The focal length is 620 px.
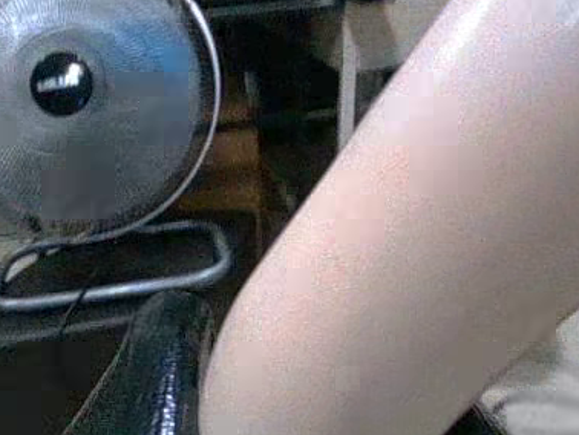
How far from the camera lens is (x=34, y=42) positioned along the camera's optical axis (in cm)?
84.7

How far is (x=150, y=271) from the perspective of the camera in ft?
3.070

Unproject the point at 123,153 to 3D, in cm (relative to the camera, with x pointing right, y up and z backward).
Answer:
(-23.8, 9.1, -87.2)

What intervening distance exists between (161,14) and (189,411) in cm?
88.5

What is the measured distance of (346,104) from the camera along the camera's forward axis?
1167 mm

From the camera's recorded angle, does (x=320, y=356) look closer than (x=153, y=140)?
Yes

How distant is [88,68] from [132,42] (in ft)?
0.239

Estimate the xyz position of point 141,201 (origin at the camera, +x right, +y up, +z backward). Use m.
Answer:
(-0.216, 0.023, -0.888)

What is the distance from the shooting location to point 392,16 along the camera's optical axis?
3.752 ft

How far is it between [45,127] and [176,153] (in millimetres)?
189

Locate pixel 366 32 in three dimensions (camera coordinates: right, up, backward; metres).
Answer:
(0.132, 0.323, -1.141)

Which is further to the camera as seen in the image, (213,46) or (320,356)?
(213,46)

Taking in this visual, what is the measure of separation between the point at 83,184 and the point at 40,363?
26.8 cm

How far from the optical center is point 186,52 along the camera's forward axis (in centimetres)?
87.6

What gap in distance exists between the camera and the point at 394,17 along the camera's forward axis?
45.12 inches

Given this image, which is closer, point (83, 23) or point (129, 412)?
point (129, 412)

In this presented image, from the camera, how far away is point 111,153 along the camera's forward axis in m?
0.869

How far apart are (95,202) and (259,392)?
86.5 cm

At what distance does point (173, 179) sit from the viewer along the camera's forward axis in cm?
88.5

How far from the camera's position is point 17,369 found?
84.6cm

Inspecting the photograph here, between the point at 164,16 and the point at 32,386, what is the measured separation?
0.569 meters
